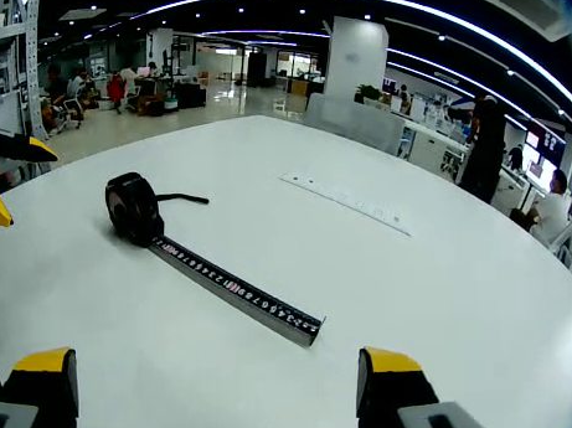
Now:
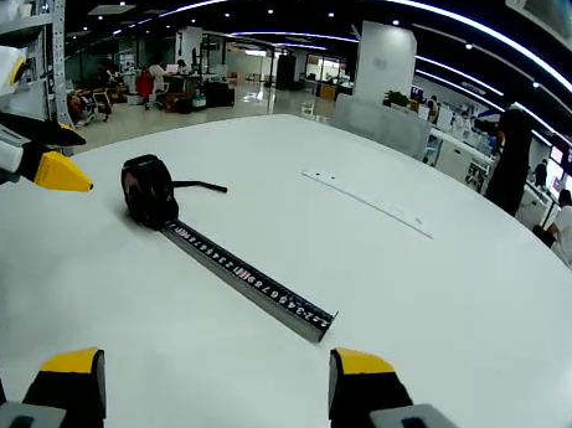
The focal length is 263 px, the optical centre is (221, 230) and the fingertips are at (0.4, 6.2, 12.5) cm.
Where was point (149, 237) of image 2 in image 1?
[136, 254]
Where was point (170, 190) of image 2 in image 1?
[155, 208]
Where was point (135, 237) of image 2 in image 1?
[122, 254]
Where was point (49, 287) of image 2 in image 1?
[38, 304]
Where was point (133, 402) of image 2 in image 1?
[124, 409]
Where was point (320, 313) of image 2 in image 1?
[309, 320]
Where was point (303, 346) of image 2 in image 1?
[294, 351]
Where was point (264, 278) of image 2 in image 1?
[254, 290]
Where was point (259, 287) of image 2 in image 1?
[250, 298]
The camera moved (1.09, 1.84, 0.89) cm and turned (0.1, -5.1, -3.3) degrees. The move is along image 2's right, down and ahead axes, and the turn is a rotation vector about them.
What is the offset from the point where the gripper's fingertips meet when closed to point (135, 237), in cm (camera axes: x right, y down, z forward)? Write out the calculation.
Match in image 1: (122, 254)
Lens distortion: too large to triangulate
Depth by eye ≈ 33.1 cm
Right of the camera ≈ -11.2 cm
Down from the camera ≈ 1.0 cm
From the fingertips = (right, down, depth) − fingertips = (-11.2, 1.0, 33.1) − (0.4, 6.2, 12.5) = (-11.6, -5.2, 20.6) cm
Would the fingertips close on that exact spot? no
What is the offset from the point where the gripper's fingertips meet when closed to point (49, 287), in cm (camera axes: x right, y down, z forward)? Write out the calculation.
Match in image 1: (38, 304)
Lens distortion: too large to triangulate
Depth by eye ≈ 24.7 cm
Right of the camera ≈ -19.6 cm
Down from the camera ≈ 6.5 cm
From the fingertips = (right, down, depth) − fingertips = (-19.6, 6.5, 24.7) − (0.4, 6.2, 12.5) = (-20.0, 0.3, 12.2) cm
Would the fingertips close on that exact spot? no
